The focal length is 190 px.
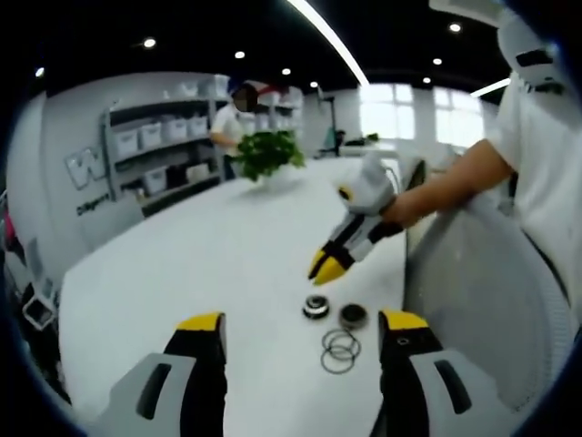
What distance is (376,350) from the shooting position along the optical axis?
0.21 meters

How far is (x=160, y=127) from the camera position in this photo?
1.55 metres

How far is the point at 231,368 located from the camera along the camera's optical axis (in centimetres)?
20.0

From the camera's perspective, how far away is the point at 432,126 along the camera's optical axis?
342.4 centimetres

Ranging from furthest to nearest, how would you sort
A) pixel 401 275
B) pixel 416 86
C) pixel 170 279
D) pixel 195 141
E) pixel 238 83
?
pixel 416 86, pixel 238 83, pixel 195 141, pixel 170 279, pixel 401 275

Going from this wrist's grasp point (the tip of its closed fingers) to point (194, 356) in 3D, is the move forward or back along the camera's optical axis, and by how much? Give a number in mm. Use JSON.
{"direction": "back", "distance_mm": 60}

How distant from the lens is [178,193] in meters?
2.36

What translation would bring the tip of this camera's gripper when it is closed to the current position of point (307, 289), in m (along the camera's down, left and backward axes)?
(0.060, -0.015, -0.221)

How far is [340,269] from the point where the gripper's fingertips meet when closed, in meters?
0.15

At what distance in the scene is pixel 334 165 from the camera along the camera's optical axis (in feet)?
4.99

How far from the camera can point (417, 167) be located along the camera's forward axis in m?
0.84

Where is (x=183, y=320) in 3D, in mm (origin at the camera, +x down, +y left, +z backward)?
(175, 208, -276)

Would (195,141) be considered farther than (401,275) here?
Yes

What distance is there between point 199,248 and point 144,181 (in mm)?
2083

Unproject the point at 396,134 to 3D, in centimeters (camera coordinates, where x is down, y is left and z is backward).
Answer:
(-221.1, -243.9, -397.6)

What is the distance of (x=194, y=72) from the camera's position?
2040mm

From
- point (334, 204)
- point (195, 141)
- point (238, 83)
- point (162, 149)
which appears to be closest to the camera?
point (334, 204)

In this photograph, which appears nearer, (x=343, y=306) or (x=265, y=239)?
(x=343, y=306)

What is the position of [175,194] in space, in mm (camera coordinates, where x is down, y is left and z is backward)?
(-414, 1717, -2329)

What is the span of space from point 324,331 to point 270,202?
2.025 feet

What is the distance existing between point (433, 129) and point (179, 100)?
5.11 metres

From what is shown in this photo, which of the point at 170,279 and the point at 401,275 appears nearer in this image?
the point at 401,275

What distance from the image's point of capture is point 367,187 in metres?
0.24

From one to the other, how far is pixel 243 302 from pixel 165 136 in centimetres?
223.7

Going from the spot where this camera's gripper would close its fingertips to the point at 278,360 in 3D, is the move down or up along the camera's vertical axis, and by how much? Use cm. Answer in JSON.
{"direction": "down", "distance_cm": 12.5}

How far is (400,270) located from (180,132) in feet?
7.85

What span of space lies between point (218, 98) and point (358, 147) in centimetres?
255.1
